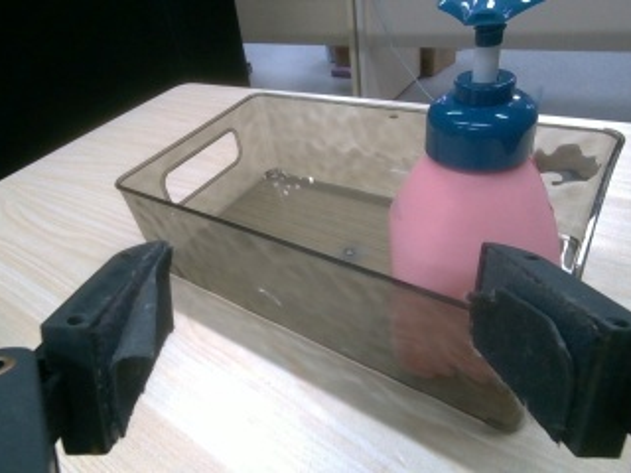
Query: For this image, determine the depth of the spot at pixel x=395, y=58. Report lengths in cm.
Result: Close to 178.7 cm.
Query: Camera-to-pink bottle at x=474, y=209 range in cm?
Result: Somewhere near 15.9 cm.
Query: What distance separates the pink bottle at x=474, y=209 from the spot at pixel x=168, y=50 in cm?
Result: Just about 124.2 cm.
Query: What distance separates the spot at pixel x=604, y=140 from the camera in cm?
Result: Depth: 24.1 cm.
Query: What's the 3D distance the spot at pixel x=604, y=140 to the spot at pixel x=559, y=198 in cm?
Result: Roughly 4.7 cm in a straight line.
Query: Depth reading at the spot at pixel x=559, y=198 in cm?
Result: It's 27.9 cm away.
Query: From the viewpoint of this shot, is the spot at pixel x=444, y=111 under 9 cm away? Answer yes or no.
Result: No
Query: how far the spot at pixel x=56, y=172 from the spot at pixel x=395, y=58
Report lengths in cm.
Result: About 159.5 cm apart.
